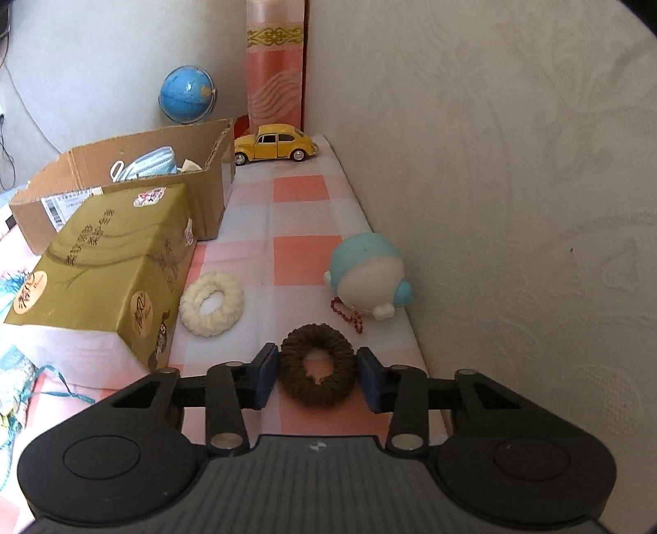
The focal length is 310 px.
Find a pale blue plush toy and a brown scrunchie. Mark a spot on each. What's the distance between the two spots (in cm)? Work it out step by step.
Pale blue plush toy: at (366, 271), depth ≈ 17.0 cm
Brown scrunchie: at (334, 388), depth ≈ 13.8 cm
Difference across the image ≈ 5.9 cm
Depth difference = 17.0 − 13.8 = 3.2 cm
Distance = √(difference across the image² + depth difference²) = √(5.9² + 3.2²) = 6.7 cm
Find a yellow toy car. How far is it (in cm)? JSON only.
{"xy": [274, 141], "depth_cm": 35.0}
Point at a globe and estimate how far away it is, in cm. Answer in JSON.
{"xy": [188, 91], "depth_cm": 78.8}
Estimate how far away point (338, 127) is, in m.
0.372
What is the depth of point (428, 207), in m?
0.165
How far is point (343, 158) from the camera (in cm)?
35.2
